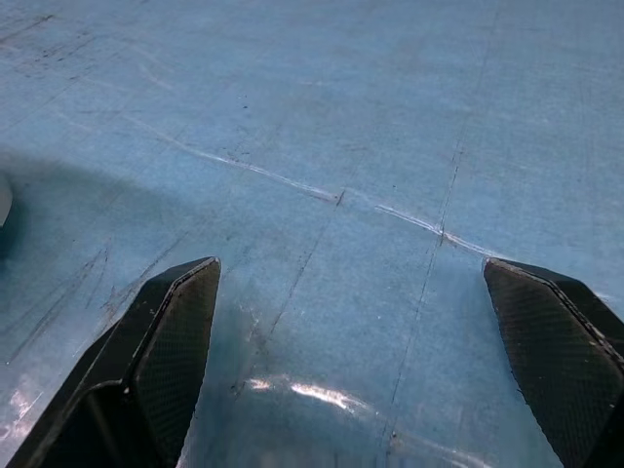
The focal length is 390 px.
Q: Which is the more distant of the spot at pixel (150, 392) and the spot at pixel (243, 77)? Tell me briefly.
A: The spot at pixel (243, 77) is deeper.
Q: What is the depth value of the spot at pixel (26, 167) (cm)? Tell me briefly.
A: About 15.6 centimetres.
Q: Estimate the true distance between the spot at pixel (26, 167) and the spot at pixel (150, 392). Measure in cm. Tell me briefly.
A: 14.0 centimetres
